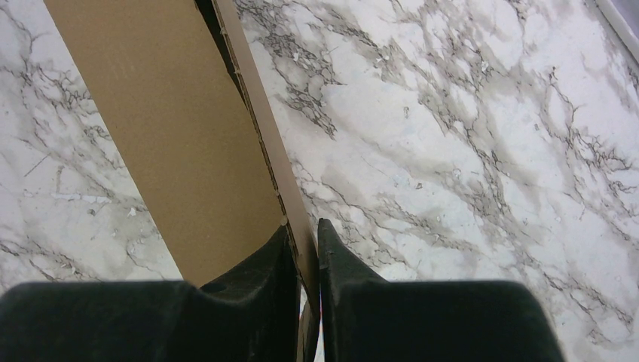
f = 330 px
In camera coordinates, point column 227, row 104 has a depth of 145 millimeters.
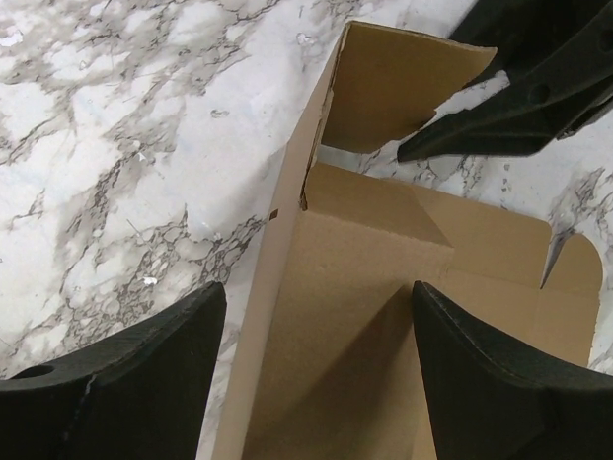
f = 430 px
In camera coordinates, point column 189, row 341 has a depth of 113 millimeters.
